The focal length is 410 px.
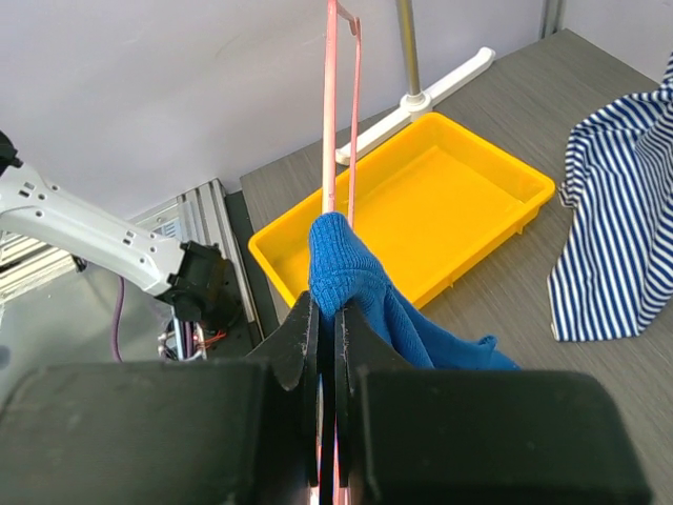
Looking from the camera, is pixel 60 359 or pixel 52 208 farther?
pixel 60 359

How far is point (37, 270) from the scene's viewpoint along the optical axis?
79.8 cm

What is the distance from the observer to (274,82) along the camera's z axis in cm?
71.2

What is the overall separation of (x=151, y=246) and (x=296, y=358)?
45.6 centimetres

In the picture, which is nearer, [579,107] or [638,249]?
[638,249]

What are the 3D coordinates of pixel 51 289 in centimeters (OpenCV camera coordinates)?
(-54.5, 7.2, 77.4)

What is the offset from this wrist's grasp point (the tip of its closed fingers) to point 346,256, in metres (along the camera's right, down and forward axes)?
(0.005, -0.017, -0.020)

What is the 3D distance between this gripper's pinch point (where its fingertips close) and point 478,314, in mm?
427

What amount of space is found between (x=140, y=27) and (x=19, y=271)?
0.549 meters

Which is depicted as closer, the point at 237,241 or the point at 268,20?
the point at 268,20

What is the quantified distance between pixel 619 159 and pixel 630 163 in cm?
1.4

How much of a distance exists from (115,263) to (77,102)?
1.083ft

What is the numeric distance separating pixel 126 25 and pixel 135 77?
0.075m

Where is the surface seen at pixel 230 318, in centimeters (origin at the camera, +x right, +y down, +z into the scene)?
(-15.5, 9.6, 59.6)

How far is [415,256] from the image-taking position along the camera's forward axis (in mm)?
598

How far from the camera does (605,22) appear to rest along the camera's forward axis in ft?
2.328

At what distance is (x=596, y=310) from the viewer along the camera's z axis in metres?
0.484

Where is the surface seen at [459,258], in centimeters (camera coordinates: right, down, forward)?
(15.0, 0.8, 51.1)

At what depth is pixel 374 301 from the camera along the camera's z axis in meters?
0.140

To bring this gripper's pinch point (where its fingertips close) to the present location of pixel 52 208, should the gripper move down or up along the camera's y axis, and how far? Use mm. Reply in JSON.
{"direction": "up", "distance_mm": 62}

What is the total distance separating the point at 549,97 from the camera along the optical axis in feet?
2.314

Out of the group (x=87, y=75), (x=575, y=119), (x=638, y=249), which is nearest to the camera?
(x=638, y=249)

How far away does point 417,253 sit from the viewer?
601mm

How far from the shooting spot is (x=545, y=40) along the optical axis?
789mm

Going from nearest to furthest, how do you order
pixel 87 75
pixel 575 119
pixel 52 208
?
pixel 52 208, pixel 87 75, pixel 575 119

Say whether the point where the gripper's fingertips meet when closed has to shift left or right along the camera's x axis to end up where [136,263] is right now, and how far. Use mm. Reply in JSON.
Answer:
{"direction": "left", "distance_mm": 231}

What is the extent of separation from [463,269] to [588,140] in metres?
0.243
